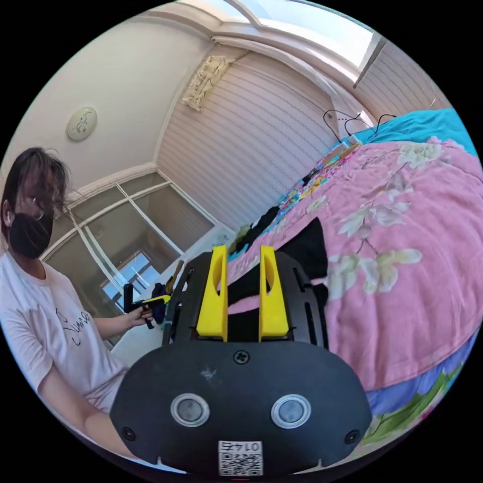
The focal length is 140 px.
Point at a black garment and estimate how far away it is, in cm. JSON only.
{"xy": [269, 217], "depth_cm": 107.8}
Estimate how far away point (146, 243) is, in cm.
159.5
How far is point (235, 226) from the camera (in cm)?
225.4
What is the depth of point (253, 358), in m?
0.04
